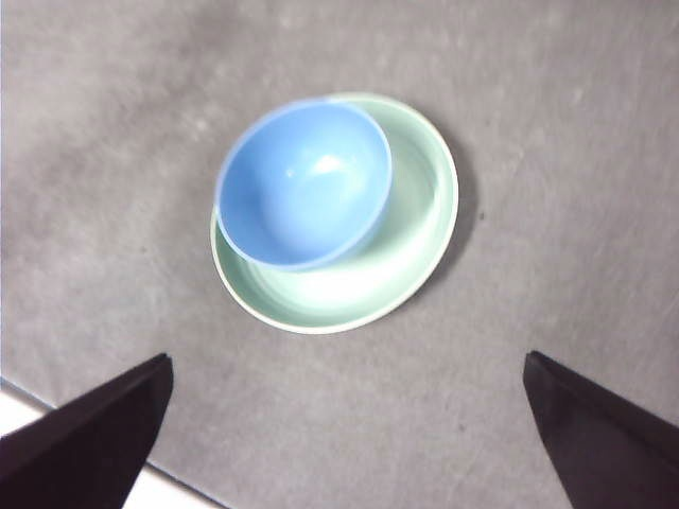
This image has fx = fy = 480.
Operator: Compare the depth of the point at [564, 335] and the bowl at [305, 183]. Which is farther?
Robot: The bowl at [305, 183].
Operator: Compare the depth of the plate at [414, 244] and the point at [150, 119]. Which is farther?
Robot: The point at [150, 119].
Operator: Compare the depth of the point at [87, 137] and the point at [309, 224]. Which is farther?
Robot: The point at [87, 137].
